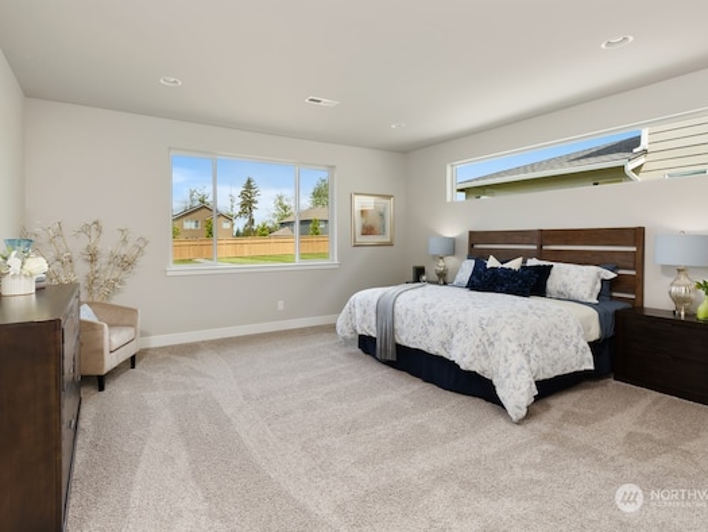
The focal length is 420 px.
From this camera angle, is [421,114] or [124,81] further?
[421,114]

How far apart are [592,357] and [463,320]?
1231mm

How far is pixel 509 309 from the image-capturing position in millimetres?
3333

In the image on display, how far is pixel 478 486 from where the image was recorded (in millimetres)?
2136

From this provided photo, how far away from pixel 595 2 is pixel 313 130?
326 cm

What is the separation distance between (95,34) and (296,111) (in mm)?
2054

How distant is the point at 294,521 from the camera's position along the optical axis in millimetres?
1825

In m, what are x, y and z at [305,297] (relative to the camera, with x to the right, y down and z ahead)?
(-0.69, 0.44, 5.74)

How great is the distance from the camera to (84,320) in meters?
3.21

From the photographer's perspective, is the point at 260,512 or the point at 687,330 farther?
the point at 687,330

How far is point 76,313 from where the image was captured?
2.56 meters

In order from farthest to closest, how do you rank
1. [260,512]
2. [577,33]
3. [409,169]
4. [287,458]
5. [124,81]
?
[409,169]
[124,81]
[577,33]
[287,458]
[260,512]

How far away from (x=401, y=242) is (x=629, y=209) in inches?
124

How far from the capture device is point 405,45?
3.01 m

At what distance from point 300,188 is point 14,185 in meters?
3.27

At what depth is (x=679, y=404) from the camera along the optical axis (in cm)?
327

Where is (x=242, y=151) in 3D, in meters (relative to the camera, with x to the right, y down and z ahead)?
(-1.41, -1.43, 5.12)

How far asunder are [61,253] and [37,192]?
24.7 inches

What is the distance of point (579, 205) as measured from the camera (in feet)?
14.8

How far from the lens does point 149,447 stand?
7.90 feet

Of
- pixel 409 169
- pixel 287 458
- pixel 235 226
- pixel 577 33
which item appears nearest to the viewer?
pixel 287 458

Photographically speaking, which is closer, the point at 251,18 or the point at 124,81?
the point at 251,18

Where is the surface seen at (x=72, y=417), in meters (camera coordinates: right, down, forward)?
(-1.49, 0.80, 2.10)
